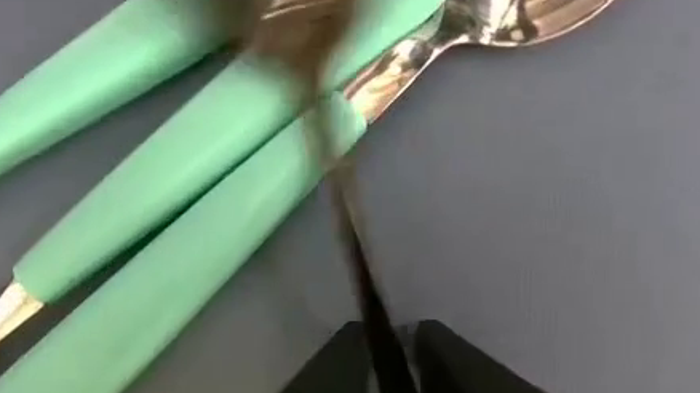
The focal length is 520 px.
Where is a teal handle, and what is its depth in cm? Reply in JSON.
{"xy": [59, 385], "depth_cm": 9.5}
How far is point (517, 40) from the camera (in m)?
0.102
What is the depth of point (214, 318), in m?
0.108
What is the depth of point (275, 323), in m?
0.107
